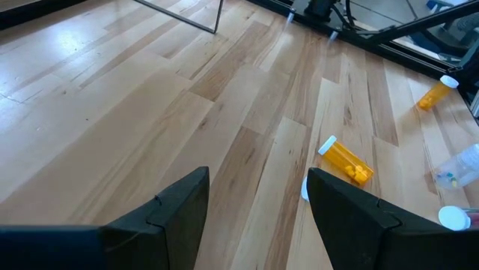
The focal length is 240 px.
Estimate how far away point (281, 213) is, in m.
0.236
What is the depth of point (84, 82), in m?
0.278
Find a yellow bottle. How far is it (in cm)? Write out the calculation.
Pixel: (333, 150)
Edges: (325, 143), (367, 180)
Apparent size = √((367 - 325)² + (180 - 143)²) = 56 px
Actual size ≈ 6.1 cm
Distance from the camera = focal length · actual size / apparent size = 240 · 6.1 / 56 = 26.1 cm
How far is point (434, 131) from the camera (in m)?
0.401
